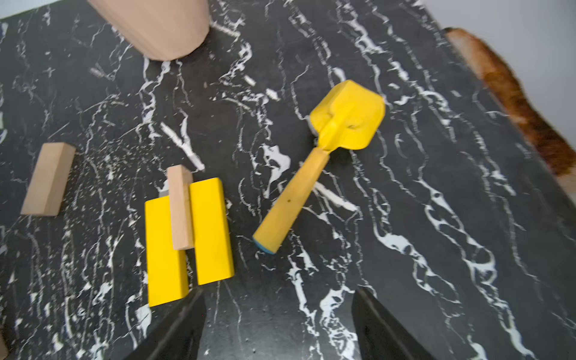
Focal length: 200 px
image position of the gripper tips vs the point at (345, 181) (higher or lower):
lower
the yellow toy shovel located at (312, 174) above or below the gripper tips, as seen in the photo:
above
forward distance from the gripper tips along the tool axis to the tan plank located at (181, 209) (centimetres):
9.7
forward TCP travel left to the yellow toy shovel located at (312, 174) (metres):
0.109
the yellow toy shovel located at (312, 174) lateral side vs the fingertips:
right
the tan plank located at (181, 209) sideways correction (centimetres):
left by 9.5
